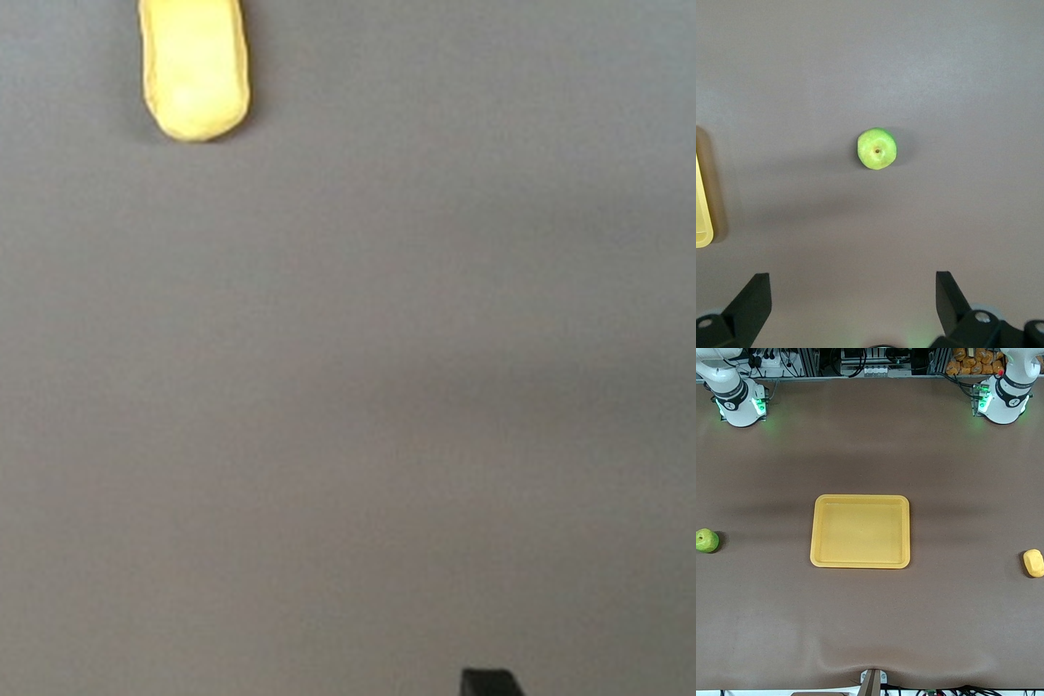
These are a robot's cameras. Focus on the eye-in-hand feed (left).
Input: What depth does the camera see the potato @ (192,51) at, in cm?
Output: Approximately 51.8 centimetres.
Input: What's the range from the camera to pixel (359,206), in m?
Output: About 0.601 metres from the camera.
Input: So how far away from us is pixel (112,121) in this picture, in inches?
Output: The depth is 22.9 inches.
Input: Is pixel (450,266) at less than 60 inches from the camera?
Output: yep
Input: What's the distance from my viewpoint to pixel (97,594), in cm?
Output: It's 64.8 centimetres away.
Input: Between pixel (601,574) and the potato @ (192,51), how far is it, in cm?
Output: roughly 40.1 centimetres
